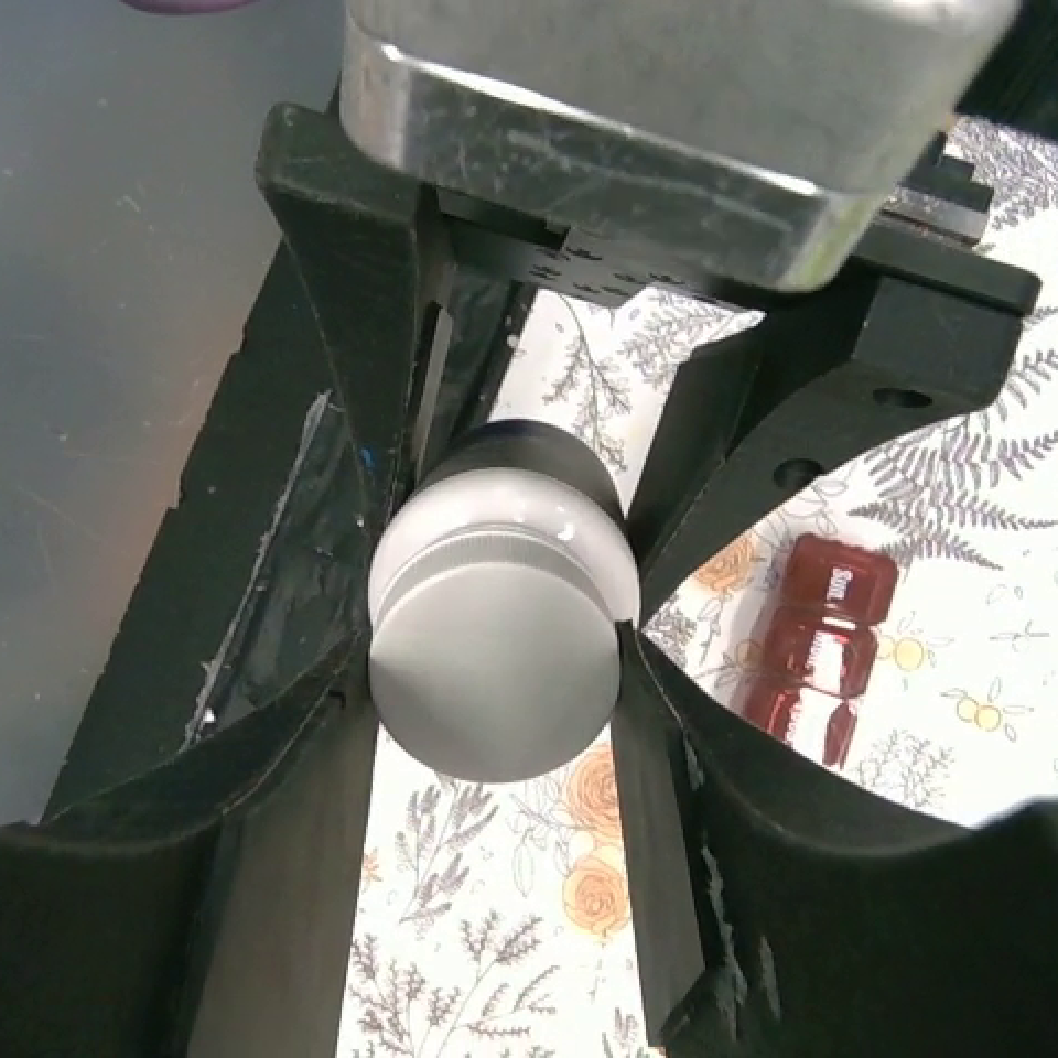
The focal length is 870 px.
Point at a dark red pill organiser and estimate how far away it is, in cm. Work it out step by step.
Pixel: (836, 594)
Edges: (765, 631), (872, 666)
Size in pixels = sqrt((872 - 765)^2 + (666 - 631)^2) = 113 px
Physical size ≈ 4.0 cm
Distance from the camera = focal length * physical size / size in pixels = 870 * 4.0 / 113 = 30.8 cm
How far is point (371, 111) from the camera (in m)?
0.062
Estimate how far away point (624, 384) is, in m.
0.378
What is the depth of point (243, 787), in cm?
8.2
